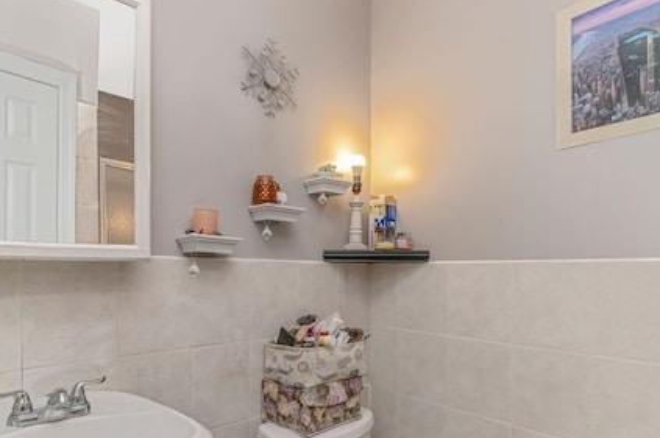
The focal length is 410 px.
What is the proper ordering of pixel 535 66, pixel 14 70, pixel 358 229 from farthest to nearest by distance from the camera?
1. pixel 358 229
2. pixel 535 66
3. pixel 14 70

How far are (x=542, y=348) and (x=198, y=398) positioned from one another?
1057 millimetres

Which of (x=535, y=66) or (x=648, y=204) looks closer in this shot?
(x=648, y=204)

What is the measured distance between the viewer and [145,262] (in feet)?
3.63

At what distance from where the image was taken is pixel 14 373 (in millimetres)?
856

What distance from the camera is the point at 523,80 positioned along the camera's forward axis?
1.44 metres

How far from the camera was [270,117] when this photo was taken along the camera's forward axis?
1498mm

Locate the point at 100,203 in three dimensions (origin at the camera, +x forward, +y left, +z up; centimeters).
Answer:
(100, 59, 4)

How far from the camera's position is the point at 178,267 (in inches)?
46.1

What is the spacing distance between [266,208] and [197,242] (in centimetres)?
28

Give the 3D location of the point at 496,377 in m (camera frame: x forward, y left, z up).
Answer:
(1.36, -0.54, -0.53)

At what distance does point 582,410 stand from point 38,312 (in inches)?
58.3

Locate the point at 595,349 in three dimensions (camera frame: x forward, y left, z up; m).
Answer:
(1.20, -0.73, -0.37)

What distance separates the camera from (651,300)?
3.70ft

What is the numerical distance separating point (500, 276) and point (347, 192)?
67cm

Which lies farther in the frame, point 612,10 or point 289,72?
point 289,72

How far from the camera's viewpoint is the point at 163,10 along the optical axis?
123 centimetres

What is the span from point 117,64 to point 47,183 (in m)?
0.37

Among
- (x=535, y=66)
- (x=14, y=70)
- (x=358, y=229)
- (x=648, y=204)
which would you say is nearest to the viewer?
(x=14, y=70)

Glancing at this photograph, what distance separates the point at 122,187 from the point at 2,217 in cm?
28

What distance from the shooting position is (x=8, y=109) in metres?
0.89

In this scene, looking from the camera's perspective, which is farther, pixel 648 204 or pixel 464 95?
pixel 464 95

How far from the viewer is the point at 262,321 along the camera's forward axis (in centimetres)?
137
